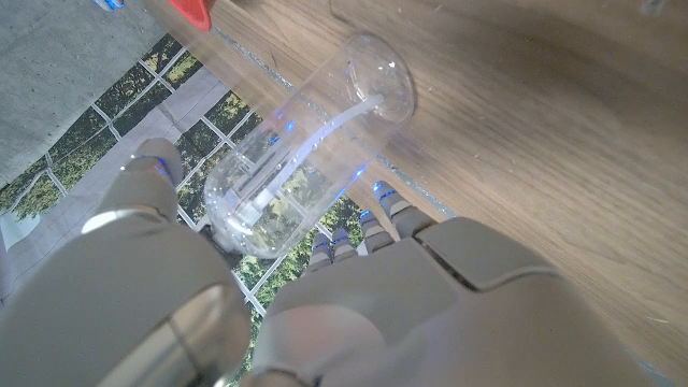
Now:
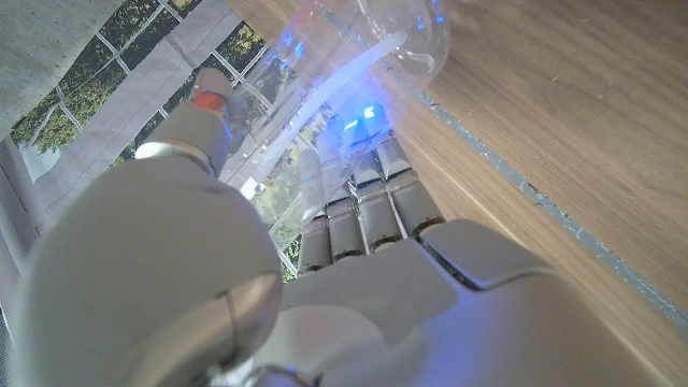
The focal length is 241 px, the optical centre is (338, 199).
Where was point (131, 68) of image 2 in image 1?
[122, 134]
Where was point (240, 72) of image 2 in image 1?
[226, 135]
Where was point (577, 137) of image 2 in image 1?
[506, 200]
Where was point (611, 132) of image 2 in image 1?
[527, 198]
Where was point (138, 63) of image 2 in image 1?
[129, 130]
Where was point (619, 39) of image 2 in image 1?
[509, 132]
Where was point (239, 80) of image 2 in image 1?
[225, 141]
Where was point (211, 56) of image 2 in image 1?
[199, 121]
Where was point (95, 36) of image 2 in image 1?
[90, 106]
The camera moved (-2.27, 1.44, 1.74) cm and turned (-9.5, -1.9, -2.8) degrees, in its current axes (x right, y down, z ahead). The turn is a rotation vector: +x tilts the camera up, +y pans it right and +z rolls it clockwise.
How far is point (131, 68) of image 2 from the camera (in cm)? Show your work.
Same point in image 1: (122, 134)
Lens distortion: small, but non-square pixels can throw off triangulation
Depth by eye ≈ 67.3 cm
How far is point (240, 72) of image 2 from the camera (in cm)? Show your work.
Same point in image 1: (226, 135)
Lens distortion: small, but non-square pixels can throw off triangulation
Depth by eye ≈ 61.2 cm
